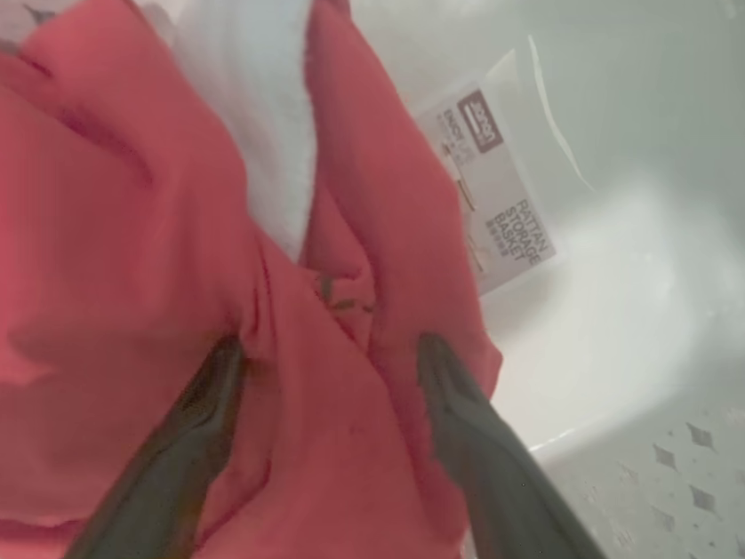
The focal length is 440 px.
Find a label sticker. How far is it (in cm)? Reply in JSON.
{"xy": [508, 235], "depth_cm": 14.3}
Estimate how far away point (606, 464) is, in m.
0.154
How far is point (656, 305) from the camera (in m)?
0.146
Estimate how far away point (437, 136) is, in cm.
13.5
